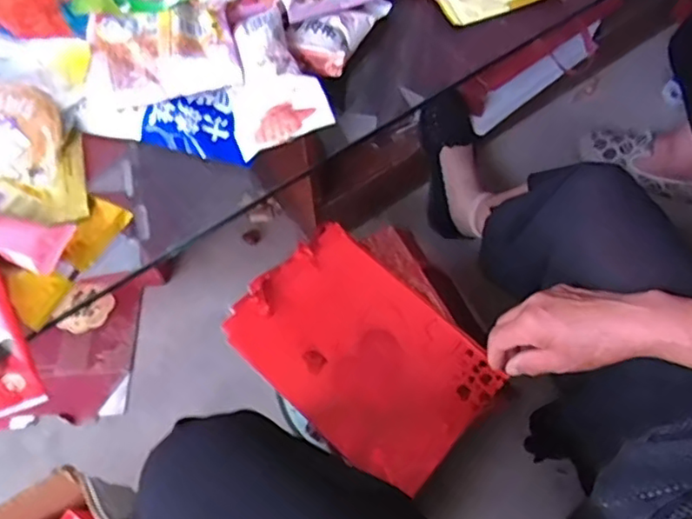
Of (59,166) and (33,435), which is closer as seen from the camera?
(59,166)

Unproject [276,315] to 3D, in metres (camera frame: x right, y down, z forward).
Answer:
(-0.077, 0.063, 0.712)

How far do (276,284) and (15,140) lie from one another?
0.318 metres

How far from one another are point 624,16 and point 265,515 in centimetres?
110.6

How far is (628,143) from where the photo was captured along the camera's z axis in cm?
102.1

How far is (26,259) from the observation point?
1.439ft

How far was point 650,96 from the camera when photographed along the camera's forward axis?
3.511 ft

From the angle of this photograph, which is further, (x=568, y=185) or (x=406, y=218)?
(x=406, y=218)

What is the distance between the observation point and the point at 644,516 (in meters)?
0.388

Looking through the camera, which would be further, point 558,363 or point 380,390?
point 380,390

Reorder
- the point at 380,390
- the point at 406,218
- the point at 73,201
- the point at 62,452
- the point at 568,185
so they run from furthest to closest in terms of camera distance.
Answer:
the point at 406,218 > the point at 62,452 > the point at 380,390 > the point at 568,185 > the point at 73,201

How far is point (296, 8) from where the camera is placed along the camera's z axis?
0.514m

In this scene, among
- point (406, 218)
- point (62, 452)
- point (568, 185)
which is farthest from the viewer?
point (406, 218)

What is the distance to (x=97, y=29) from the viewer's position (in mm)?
516

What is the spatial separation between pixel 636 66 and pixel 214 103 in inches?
35.44

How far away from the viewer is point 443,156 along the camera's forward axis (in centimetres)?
89.8

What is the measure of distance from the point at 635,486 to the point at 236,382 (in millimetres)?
628

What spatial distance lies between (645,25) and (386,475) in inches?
39.56

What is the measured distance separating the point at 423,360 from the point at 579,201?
0.264 m

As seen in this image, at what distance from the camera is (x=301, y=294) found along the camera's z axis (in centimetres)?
72.3

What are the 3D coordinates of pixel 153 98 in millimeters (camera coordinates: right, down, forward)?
(-151, -128, 503)

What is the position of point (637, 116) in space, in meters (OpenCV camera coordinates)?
(0.533, -0.262, 1.075)

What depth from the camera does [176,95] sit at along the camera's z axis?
50.6cm
